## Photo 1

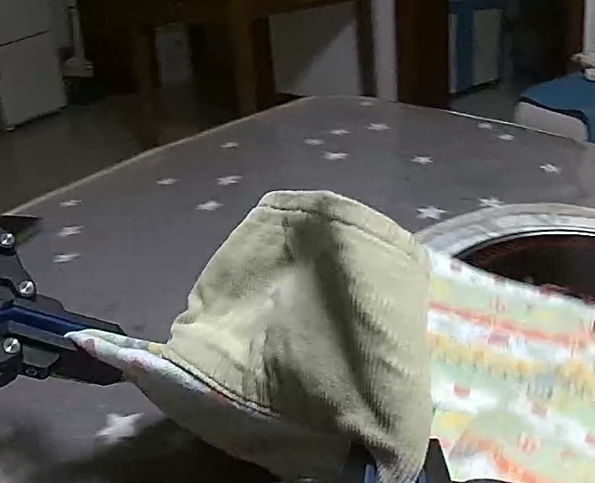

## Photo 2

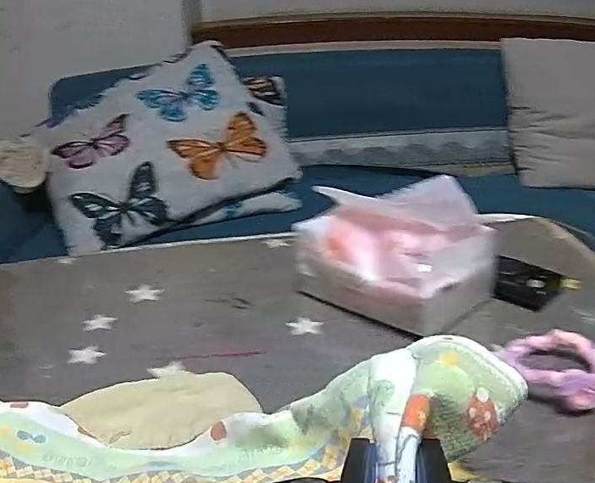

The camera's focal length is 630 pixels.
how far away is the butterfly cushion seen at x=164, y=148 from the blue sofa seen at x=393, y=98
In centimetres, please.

70 cm

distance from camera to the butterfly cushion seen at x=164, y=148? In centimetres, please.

152 cm

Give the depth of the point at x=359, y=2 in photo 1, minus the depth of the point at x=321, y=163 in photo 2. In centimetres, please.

80 cm

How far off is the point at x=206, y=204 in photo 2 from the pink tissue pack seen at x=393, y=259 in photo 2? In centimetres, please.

114 cm

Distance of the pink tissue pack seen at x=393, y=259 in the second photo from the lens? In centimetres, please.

40 cm

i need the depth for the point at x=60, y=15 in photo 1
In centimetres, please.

440 cm

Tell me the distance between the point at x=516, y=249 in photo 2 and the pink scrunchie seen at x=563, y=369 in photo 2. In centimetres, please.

18 cm

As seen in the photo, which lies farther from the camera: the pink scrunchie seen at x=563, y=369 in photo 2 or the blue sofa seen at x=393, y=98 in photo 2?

the blue sofa

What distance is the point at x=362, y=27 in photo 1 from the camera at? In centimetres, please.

270 cm

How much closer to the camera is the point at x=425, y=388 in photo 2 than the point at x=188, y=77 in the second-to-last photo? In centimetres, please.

442 cm

